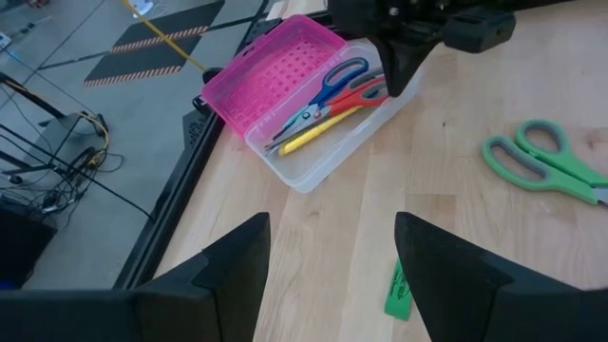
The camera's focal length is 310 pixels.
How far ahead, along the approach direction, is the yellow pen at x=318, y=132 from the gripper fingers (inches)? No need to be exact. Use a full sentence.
Looking down the gripper's axis, the fingertips are behind the yellow pen at x=318, y=132 by 12 inches.

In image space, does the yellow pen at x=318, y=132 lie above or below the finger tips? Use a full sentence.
In the 2D image, the yellow pen at x=318, y=132 is above the finger tips.

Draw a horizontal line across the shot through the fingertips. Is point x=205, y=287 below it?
Yes.

